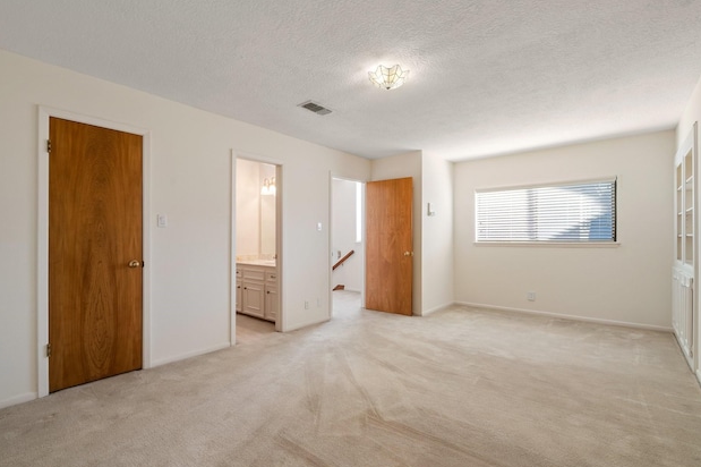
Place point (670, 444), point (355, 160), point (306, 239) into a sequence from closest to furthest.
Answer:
point (670, 444) < point (306, 239) < point (355, 160)

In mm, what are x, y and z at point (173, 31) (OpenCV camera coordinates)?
(-1106, -1266, 2162)

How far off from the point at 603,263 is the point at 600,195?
36.3 inches

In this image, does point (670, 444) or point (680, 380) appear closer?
point (670, 444)

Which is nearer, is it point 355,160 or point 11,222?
point 11,222

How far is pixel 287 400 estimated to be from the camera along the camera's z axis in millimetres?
2493

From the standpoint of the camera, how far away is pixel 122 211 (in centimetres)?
297

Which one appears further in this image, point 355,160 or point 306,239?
point 355,160

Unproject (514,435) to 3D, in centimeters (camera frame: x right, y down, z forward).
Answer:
(99, 121, 206)

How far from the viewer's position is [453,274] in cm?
598

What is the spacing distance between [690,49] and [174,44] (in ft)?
11.5

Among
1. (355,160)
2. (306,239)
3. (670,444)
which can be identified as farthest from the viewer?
(355,160)

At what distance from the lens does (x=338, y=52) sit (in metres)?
2.41

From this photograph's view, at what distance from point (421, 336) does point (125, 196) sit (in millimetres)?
3382

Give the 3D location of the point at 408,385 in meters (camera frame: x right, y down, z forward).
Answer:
(0.46, 1.21, 2.74)

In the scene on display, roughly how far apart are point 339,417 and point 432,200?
381 cm

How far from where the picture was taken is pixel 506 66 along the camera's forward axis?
259 cm

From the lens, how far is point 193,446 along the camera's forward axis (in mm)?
1967

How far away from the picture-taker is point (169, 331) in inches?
128

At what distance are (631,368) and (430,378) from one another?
1851mm

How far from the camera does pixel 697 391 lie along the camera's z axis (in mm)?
2614

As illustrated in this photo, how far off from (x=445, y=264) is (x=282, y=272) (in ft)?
9.30

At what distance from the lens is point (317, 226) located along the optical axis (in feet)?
15.6
